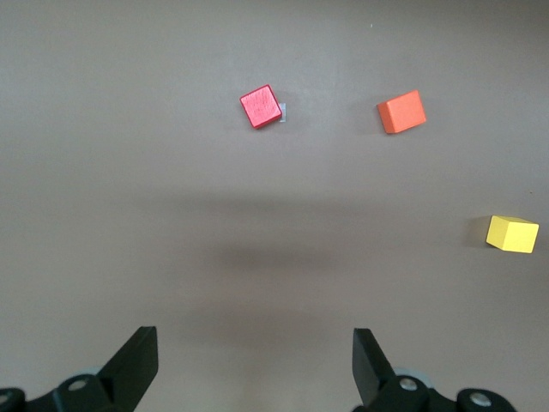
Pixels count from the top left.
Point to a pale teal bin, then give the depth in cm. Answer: Not visible
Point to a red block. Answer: (259, 106)
